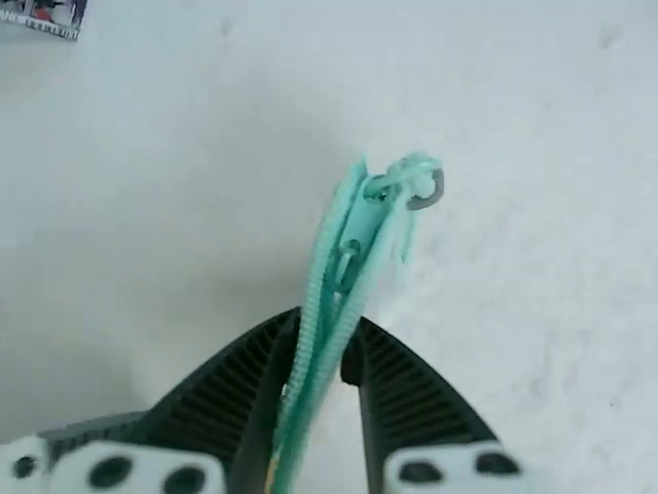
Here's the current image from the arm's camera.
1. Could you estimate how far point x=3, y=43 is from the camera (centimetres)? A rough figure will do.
Depth: 39 cm.
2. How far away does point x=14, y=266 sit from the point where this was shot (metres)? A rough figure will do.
I'd say 0.36 m.
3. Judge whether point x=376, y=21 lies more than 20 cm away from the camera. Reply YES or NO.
YES
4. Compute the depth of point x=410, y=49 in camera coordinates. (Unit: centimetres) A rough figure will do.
34 cm.
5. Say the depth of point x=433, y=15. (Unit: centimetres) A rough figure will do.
Estimated at 34 cm.
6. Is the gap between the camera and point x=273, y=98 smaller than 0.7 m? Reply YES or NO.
YES
